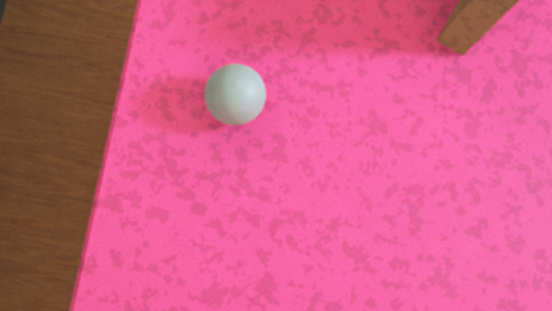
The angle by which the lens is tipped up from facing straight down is 17 deg.
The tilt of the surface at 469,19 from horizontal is 90 deg.
